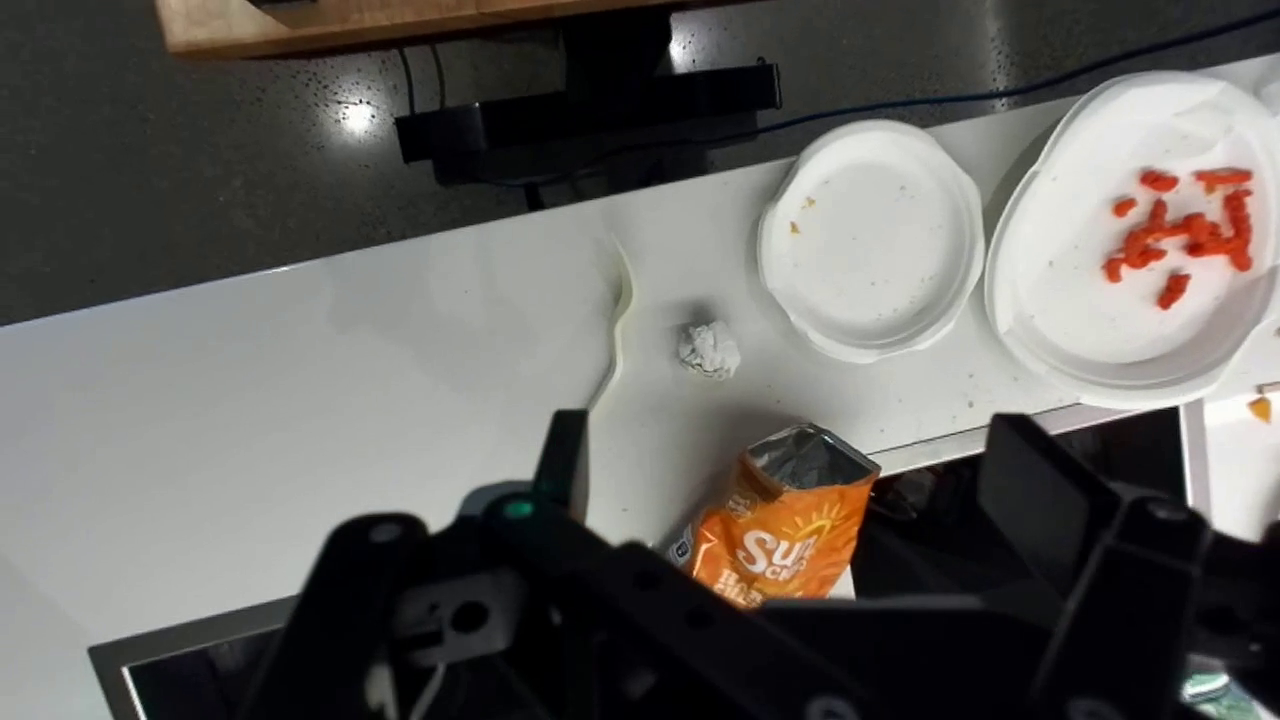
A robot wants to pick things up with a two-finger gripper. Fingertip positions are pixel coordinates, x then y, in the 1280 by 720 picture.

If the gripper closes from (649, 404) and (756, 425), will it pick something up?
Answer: No

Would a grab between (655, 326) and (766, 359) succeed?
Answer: Yes

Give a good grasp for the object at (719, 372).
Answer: [[680, 384], [734, 311]]

